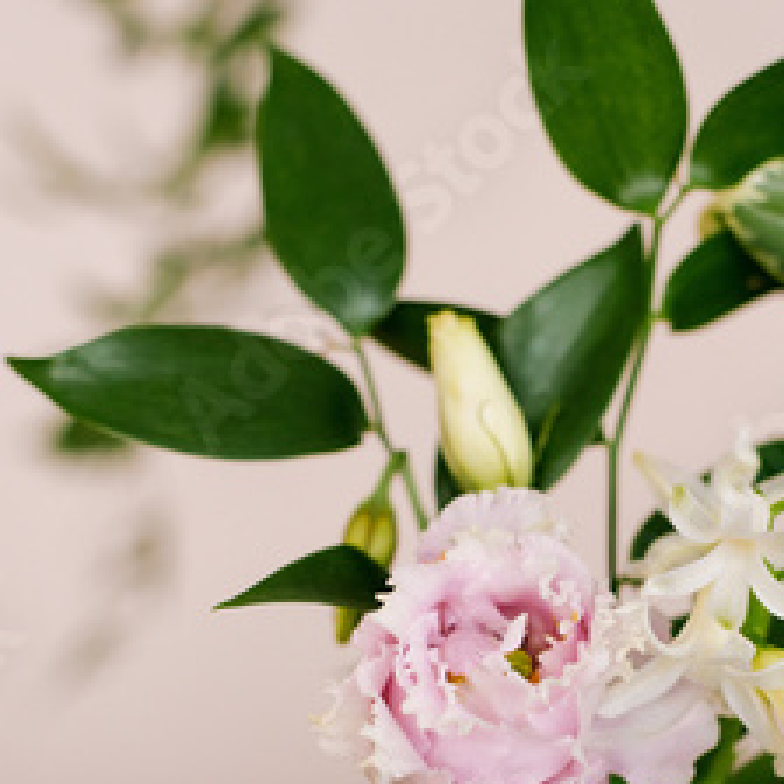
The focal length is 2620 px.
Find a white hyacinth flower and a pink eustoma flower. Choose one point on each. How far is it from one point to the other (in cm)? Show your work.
White hyacinth flower: at (726, 547), depth ≈ 48.4 cm
Pink eustoma flower: at (505, 691), depth ≈ 47.1 cm
Difference across the image ≈ 4.8 cm
Depth difference = 48.4 − 47.1 = 1.3 cm
Straight-line distance = √(difference across the image² + depth difference²) = √(4.8² + 1.3²) = 5.0 cm
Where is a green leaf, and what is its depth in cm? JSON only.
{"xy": [603, 64], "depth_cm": 54.6}
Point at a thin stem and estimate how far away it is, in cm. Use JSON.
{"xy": [635, 379], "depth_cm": 55.0}
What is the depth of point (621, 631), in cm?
47.8
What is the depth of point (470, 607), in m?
0.48
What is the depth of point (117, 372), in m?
0.53
